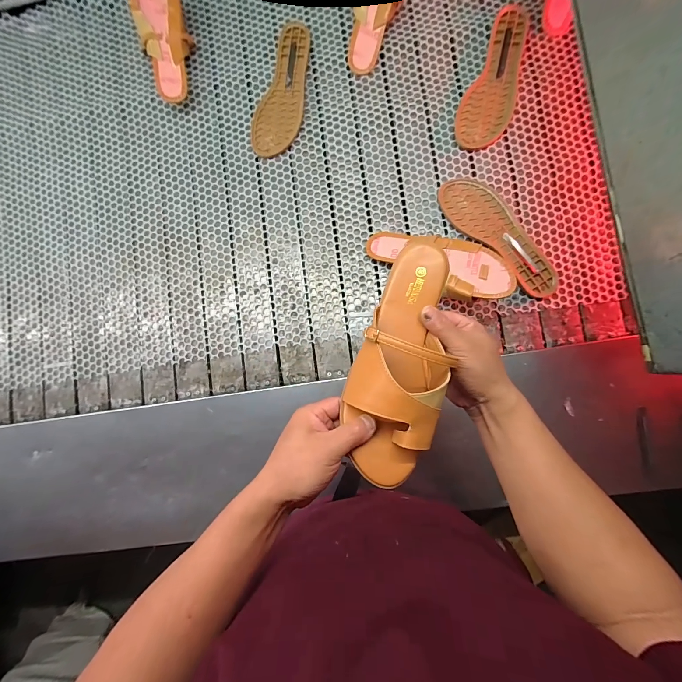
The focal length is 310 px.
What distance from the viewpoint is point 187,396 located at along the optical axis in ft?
1.894

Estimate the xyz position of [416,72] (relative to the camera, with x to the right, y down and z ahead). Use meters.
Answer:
(0.140, -0.500, 0.578)

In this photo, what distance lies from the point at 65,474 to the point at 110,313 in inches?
12.12

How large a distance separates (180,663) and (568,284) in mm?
692

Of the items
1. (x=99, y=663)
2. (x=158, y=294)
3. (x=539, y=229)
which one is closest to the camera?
(x=99, y=663)

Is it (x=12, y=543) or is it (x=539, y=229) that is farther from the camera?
(x=12, y=543)

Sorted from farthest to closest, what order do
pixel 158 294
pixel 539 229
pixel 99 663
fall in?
pixel 158 294 → pixel 539 229 → pixel 99 663

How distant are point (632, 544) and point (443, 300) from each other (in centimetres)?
38.2

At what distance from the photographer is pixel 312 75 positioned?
59.2 cm

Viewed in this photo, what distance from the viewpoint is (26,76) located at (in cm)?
63.8

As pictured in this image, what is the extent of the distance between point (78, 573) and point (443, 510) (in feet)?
7.783

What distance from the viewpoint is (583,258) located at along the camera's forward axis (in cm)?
53.3

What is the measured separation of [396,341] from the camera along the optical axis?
28.4 centimetres

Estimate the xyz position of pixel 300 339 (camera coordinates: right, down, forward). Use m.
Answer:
(-0.075, -0.004, 0.569)

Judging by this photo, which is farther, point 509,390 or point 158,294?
point 158,294

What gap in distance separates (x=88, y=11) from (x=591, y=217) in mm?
1050

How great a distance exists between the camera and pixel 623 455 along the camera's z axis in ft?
1.582

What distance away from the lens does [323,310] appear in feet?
1.870

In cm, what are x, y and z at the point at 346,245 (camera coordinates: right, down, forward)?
(0.9, -17.7, 57.4)

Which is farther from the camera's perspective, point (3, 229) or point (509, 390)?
point (3, 229)

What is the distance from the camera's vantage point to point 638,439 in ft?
1.590

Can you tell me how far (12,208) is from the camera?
63.6cm

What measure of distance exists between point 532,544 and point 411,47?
0.793 metres
